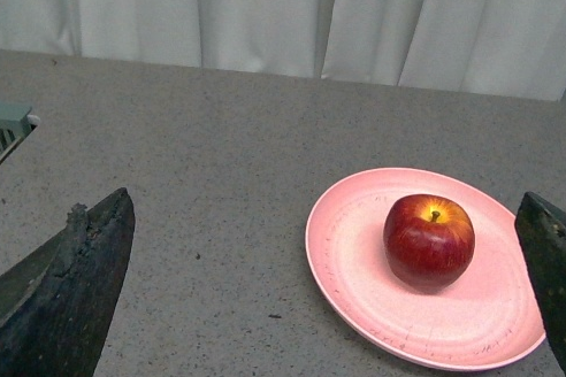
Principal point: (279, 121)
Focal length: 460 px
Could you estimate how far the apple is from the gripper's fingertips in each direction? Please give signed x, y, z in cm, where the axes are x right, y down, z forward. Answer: 11.7, 7.2, 28.5
